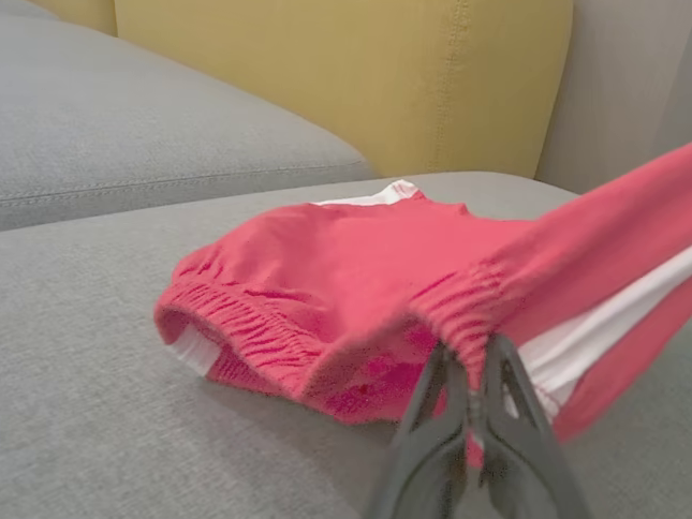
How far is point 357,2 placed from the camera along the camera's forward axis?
802 mm

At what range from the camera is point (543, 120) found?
0.864 m

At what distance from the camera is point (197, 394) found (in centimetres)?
21.8

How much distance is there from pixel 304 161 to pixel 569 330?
0.615 metres

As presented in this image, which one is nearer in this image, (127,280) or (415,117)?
(127,280)

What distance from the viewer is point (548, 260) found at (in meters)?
0.108

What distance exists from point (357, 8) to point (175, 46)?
23.64 inches

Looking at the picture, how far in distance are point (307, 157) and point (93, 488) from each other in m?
0.569

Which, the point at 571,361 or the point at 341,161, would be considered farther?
the point at 341,161

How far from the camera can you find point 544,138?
89.2cm

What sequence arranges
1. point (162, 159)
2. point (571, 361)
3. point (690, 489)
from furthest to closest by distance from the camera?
point (162, 159) > point (690, 489) > point (571, 361)

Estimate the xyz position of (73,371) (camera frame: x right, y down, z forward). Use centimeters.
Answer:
(-10.3, 4.4, 22.6)

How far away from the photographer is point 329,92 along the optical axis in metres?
0.879

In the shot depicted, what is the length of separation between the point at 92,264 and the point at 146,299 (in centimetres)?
5.4

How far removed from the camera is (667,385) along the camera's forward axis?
25.3 centimetres

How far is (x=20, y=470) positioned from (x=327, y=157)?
588 millimetres

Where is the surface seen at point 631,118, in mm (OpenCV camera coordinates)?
(465, -238, 807)

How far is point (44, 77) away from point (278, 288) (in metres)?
0.699

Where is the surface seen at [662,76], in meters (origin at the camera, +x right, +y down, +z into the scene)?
(0.489, -0.293, 0.758)

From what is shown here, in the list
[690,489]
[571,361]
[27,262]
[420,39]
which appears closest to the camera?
[571,361]

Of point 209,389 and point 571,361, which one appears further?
point 209,389

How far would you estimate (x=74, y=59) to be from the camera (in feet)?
3.027

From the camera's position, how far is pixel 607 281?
111mm
